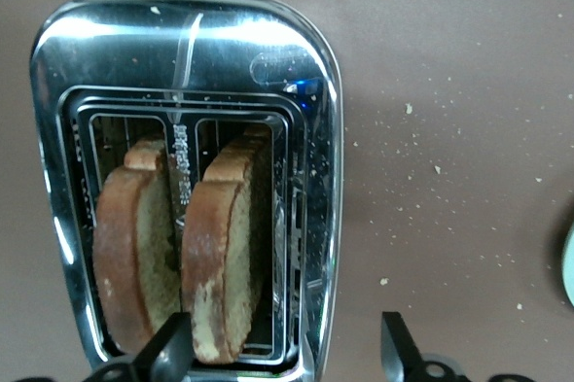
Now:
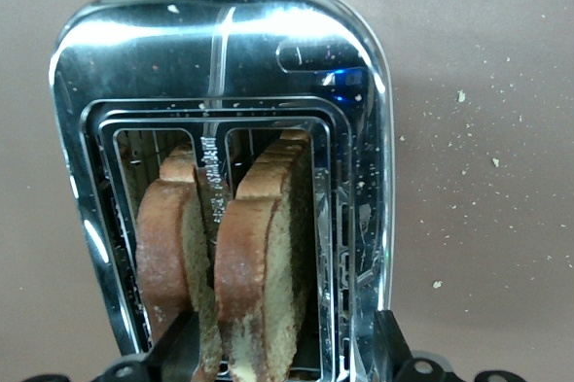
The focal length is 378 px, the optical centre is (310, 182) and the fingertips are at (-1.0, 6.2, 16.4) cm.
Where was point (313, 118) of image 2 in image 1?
[274, 113]
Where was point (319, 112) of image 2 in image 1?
[280, 108]
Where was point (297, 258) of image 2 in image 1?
[255, 242]
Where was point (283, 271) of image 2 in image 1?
[242, 250]
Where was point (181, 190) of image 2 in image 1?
[141, 175]
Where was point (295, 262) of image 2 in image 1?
[253, 246]
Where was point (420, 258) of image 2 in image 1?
[369, 256]
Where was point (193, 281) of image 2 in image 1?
[146, 261]
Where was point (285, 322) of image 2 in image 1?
[242, 297]
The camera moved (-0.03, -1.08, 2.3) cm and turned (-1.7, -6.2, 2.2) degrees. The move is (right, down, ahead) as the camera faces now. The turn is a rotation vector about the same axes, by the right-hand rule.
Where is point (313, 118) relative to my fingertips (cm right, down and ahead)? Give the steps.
Match in image 1: (274, 113)
Lens distortion: small
With the camera's turn undone = (274, 113) rotated by (1.7, 6.2, -2.2) degrees = (312, 102)
Parallax in y = 102 − 118 = -16 px
Pixels from centre = 102 − 182 = -80 px
Depth = (focal length × move down − pixels from centre × move ahead) ÷ parallax = (378 × (-1.08) − (-80) × 2.3) ÷ (-16) = (-408.24 − (-184)) ÷ (-16) = -224.24 ÷ (-16) = 14.0 cm
Right of the camera = (x − centre x) × depth ÷ focal length = (313 − 310) × 14.0 ÷ 378 = 0.1 cm
Down from the camera = (y − centre y) × depth ÷ focal length = (118 − 182) × 14.0 ÷ 378 = -2.4 cm
From the fingertips = (right, down, depth) − fingertips = (0.1, -2.4, 14.0) − (-1.0, 6.2, 16.4) = (1.1, -8.6, -2.4) cm
Between the fingers? no
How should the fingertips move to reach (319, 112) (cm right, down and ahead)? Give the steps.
Match in image 1: (280, 108)
Lens distortion: small
With the camera's turn undone = (280, 108) rotated by (1.7, 6.2, -2.2) degrees = (318, 97)
Parallax in y = 97 − 112 = -15 px
Pixels from centre = 97 − 182 = -85 px
Depth = (focal length × move down − pixels from centre × move ahead) ÷ parallax = (378 × (-1.08) − (-85) × 2.3) ÷ (-15) = (-408.24 − (-195.5)) ÷ (-15) = -212.74 ÷ (-15) = 14.2 cm
Right of the camera = (x − centre x) × depth ÷ focal length = (319 − 310) × 14.2 ÷ 378 = 0.3 cm
Down from the camera = (y − centre y) × depth ÷ focal length = (112 − 182) × 14.2 ÷ 378 = -2.6 cm
From the fingertips = (right, down, depth) − fingertips = (0.3, -2.6, 14.2) − (-1.0, 6.2, 16.4) = (1.3, -8.8, -2.2) cm
Between the fingers? no
